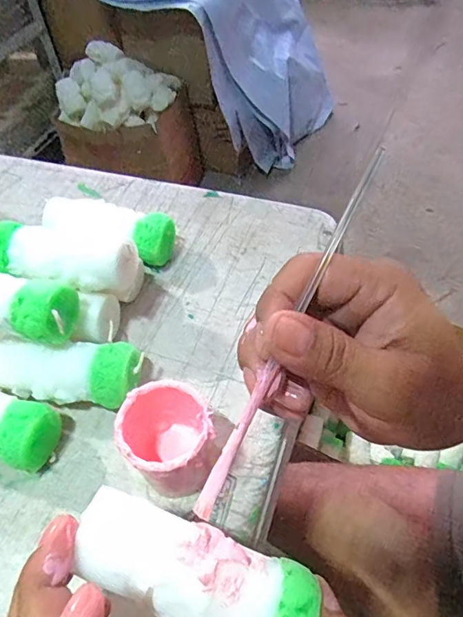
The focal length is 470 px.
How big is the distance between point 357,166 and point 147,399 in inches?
55.98

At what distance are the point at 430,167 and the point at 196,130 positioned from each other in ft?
2.697

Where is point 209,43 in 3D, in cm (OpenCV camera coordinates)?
(-6.4, -77.5, 137.2)

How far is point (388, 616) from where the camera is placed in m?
0.474

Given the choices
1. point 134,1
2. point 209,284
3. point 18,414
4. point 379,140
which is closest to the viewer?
point 18,414

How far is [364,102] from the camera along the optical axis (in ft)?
6.141

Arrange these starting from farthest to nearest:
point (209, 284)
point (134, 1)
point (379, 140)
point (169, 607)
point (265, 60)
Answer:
1. point (379, 140)
2. point (265, 60)
3. point (134, 1)
4. point (209, 284)
5. point (169, 607)

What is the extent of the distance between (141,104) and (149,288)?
116.3cm

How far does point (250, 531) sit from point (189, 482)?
1.80 inches

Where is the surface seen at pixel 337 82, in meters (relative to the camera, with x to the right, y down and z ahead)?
(0.419, -0.895, 1.858)

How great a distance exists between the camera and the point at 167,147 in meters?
1.368

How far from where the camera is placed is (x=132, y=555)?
190mm

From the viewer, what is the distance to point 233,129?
1.552m

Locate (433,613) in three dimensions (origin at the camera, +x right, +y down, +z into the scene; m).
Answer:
(0.198, 0.299, 0.458)

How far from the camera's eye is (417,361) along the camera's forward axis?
0.660 feet

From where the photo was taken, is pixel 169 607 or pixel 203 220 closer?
pixel 169 607

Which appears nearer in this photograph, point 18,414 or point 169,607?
point 169,607

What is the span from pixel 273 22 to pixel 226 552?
176.3 centimetres

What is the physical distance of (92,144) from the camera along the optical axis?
1.404 metres

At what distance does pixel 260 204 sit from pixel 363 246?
1029mm

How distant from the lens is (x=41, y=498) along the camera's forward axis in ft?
0.959

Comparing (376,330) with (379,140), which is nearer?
(376,330)

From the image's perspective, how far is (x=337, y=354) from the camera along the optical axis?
0.640 feet
